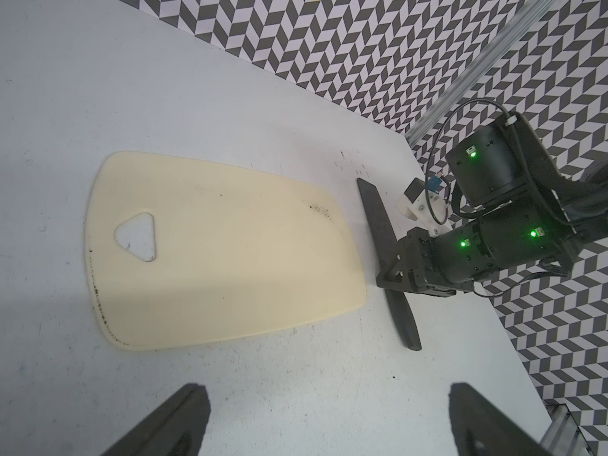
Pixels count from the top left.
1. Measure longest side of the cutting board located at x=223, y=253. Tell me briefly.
About 12.8 in, I think.
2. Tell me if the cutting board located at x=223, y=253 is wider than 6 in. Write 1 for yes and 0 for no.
1
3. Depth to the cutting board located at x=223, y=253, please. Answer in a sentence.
It's roughly 10.7 in from the lens.
